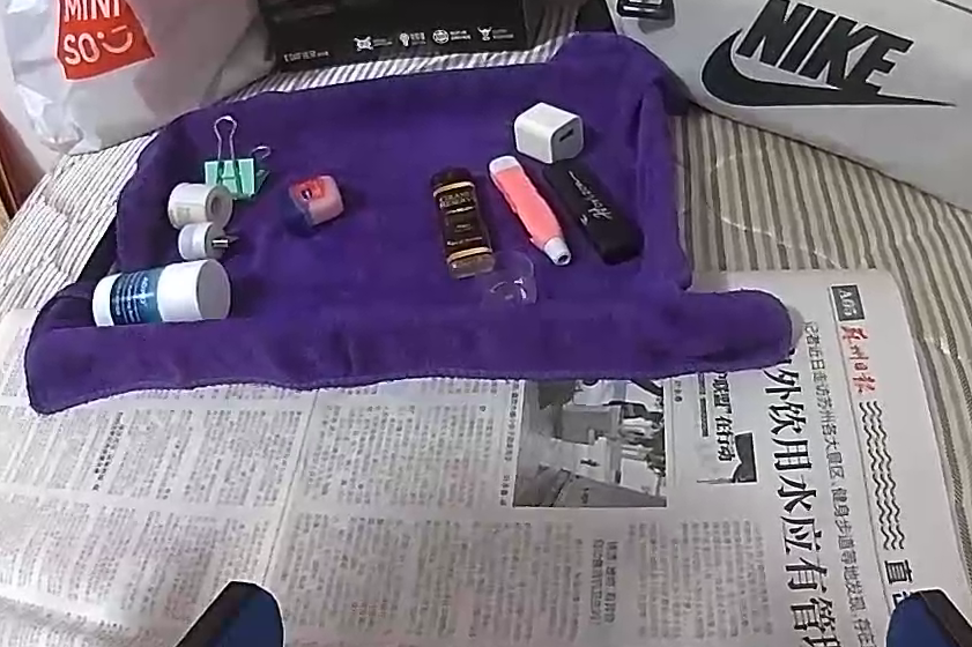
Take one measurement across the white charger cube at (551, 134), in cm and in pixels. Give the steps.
True span ~ 4.0 cm
Opposite edges: (513, 134), (584, 134)
Span in pixels = 584 - 513 = 71 px
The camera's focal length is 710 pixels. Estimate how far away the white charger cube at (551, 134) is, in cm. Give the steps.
Distance from the camera = focal length * true span / span in pixels = 710 * 4.0 / 71 = 40.0 cm
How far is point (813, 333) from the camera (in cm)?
31.1
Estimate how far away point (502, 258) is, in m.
0.352
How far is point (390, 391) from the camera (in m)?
0.314
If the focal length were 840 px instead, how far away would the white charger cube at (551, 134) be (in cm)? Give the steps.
Distance from the camera = focal length * true span / span in pixels = 840 * 4.0 / 71 = 47.3 cm
